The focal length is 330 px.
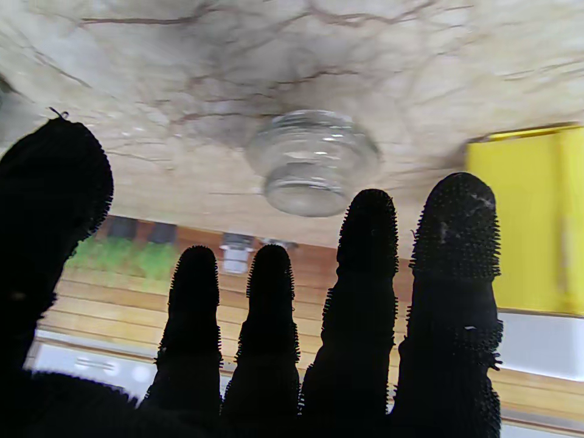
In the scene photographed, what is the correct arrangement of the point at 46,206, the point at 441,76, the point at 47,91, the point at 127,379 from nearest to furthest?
the point at 46,206, the point at 441,76, the point at 47,91, the point at 127,379

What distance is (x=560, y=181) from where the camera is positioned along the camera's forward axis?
0.634 feet

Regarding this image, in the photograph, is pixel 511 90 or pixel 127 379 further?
pixel 127 379

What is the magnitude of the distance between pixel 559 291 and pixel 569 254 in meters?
0.020

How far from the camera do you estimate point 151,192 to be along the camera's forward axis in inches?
15.27

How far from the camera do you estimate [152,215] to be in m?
0.478

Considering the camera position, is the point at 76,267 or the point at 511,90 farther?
the point at 76,267

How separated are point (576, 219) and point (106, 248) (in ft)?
2.175

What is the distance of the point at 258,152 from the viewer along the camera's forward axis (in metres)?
0.234

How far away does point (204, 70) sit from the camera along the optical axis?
191 millimetres

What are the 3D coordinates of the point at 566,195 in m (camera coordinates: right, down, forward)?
(0.148, -0.012, 0.190)

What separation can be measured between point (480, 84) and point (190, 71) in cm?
15.8

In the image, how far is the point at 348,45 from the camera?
16.7 centimetres

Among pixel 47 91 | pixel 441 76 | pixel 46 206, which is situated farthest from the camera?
pixel 47 91

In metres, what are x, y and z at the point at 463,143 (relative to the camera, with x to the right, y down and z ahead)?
(0.114, -0.050, 0.233)

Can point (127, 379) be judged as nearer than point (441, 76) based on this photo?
No

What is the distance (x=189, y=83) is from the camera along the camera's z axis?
0.202m

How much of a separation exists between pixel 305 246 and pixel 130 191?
337 mm

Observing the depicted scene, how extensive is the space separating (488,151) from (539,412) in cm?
51.5

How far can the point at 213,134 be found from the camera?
0.254 meters

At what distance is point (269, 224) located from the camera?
1.472ft

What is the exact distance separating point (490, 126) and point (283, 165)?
0.128m

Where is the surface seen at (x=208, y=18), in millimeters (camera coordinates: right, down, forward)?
(-40, -95, 158)
